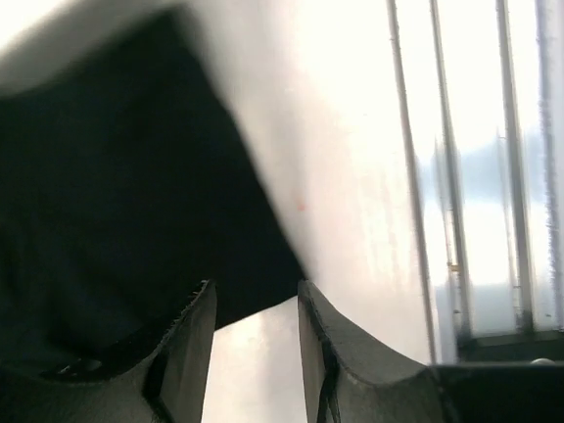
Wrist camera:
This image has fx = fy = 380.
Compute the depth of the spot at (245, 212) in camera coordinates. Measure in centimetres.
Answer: 19.2 centimetres
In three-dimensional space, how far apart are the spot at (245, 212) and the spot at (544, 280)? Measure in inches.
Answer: 5.8 inches
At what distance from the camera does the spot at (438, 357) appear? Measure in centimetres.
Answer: 19.1 centimetres
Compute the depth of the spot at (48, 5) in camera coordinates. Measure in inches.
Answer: 7.4 inches
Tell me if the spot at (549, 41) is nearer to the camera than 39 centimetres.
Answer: yes
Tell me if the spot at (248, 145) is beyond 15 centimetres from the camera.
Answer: yes
